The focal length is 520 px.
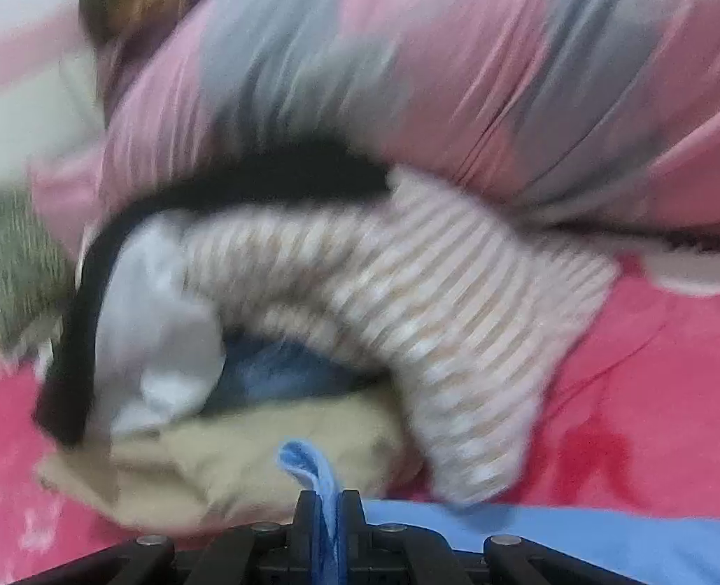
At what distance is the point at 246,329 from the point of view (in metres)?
0.262

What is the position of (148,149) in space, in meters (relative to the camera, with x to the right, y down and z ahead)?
(-0.193, -0.140, 0.452)

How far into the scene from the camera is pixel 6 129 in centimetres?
76.5

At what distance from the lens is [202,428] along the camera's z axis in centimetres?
24.9

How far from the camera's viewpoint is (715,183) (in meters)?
0.303

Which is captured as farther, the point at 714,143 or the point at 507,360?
the point at 714,143

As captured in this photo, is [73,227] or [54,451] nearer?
[54,451]

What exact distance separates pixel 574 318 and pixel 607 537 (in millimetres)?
141

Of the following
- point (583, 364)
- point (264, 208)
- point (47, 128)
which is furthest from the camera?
point (47, 128)

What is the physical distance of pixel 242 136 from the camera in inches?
16.04

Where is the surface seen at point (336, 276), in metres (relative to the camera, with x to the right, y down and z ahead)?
(-0.010, -0.007, 0.236)

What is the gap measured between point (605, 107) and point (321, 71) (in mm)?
197

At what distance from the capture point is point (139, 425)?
259 mm

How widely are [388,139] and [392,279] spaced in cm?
18.4

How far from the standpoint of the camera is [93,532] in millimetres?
322

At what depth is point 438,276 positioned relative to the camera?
0.732ft

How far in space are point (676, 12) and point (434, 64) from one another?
0.166 metres

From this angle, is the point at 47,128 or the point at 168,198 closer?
the point at 168,198

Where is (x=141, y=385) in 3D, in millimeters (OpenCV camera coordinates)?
(-117, 47, 261)

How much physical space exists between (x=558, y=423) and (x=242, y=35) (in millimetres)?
362

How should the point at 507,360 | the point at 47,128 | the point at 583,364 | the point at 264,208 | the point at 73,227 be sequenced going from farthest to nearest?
the point at 47,128 > the point at 73,227 > the point at 583,364 > the point at 264,208 > the point at 507,360

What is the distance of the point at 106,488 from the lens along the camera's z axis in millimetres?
272

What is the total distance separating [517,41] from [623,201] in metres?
0.145
